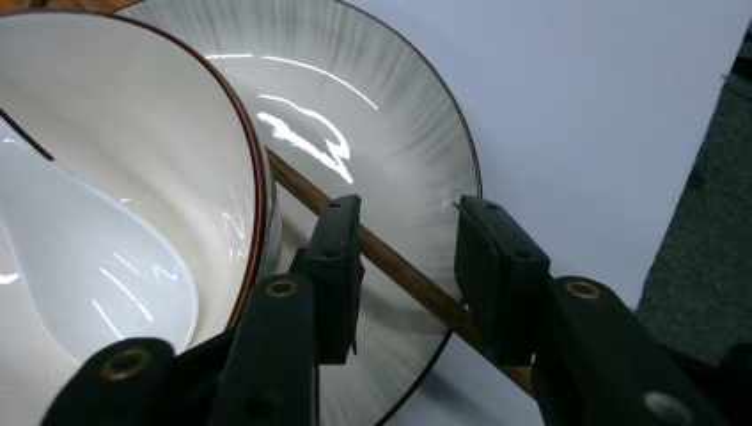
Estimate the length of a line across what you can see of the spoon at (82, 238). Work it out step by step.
Physical size ≈ 3.7 cm
Opposite edges: (28, 293), (119, 202)
Size in the image = √((119 − 28)² + (293 − 202)²) = 129 px
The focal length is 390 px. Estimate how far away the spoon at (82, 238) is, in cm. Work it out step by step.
Depth = focal length × physical size ÷ size in the image = 390 × 3.7 ÷ 129 = 11.2 cm
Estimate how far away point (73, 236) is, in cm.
11.3
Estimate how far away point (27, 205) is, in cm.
10.5
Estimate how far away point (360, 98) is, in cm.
15.7
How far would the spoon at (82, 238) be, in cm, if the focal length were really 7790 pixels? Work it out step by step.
Depth = focal length × physical size ÷ size in the image = 7790 × 3.7 ÷ 129 = 223.4 cm
